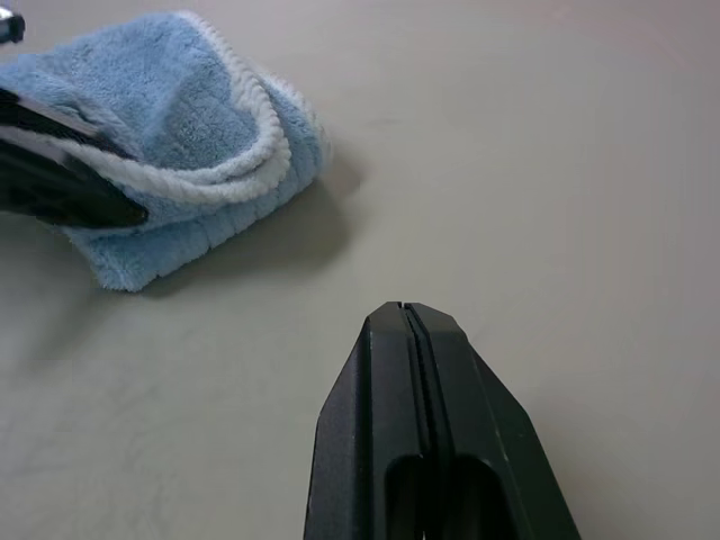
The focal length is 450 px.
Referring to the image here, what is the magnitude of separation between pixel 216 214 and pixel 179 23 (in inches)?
4.06

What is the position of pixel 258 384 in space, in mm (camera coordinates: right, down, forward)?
(-33, 39, 152)

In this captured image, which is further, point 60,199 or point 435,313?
point 60,199

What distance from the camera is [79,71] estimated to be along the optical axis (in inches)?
8.13

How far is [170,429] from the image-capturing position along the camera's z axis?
0.477 ft

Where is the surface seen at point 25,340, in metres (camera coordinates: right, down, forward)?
(-0.127, 0.027, 0.170)

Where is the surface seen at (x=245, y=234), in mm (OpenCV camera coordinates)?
(-47, -15, 195)

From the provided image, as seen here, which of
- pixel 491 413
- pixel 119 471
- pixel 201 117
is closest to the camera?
pixel 491 413

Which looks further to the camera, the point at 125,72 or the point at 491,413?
the point at 125,72

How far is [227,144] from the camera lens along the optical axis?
184 millimetres

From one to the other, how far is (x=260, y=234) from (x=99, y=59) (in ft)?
0.388

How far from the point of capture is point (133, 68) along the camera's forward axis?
8.07 inches

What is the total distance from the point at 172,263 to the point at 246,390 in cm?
6.5

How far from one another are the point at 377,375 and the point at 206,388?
0.106m

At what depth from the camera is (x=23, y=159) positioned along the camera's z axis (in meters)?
0.146

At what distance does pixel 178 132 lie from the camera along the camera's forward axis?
0.619ft

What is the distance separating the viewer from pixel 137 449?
14.2cm

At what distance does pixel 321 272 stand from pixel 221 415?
6.5 centimetres

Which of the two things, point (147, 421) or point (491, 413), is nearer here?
point (491, 413)

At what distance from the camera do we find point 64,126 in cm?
17.8

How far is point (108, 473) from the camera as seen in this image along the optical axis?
138mm

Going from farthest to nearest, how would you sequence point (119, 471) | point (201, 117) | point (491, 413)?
point (201, 117), point (119, 471), point (491, 413)

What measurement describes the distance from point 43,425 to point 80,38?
183mm
